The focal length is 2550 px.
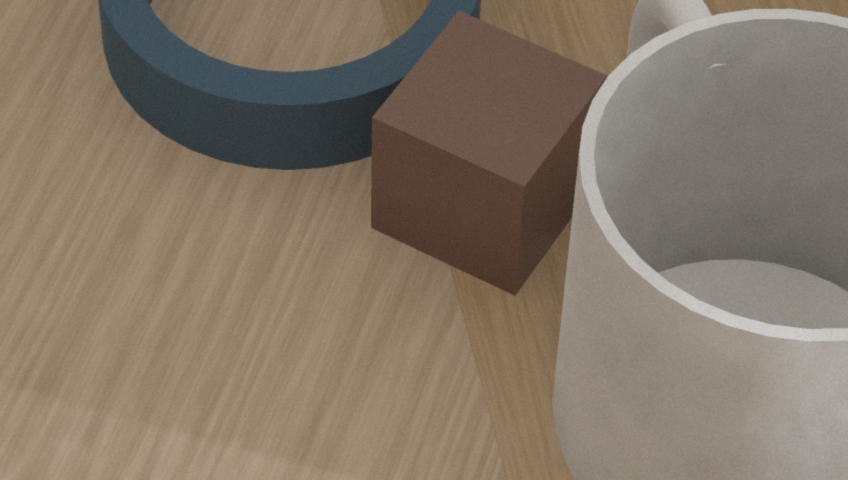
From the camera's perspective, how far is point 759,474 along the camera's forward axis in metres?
0.532

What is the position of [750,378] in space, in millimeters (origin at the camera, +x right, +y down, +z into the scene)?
(65, 28, 507)

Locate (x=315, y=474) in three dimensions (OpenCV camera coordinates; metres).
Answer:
(-0.025, 0.053, 0.578)

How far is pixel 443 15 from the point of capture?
0.636 metres

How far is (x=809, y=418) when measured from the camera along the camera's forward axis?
516mm

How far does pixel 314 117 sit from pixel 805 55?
0.127m

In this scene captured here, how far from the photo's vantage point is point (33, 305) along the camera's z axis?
60.6 cm

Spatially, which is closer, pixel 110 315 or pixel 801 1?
pixel 110 315

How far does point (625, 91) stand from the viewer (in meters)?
0.543

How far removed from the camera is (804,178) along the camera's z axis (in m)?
0.588

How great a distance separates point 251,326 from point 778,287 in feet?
0.413

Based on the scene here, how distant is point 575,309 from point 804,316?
0.083 m

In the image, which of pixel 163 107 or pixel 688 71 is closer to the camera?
pixel 688 71

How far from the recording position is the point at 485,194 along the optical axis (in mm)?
589

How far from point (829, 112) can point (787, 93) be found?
1.1cm

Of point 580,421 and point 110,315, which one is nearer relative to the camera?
point 580,421

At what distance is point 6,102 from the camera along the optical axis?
647 millimetres
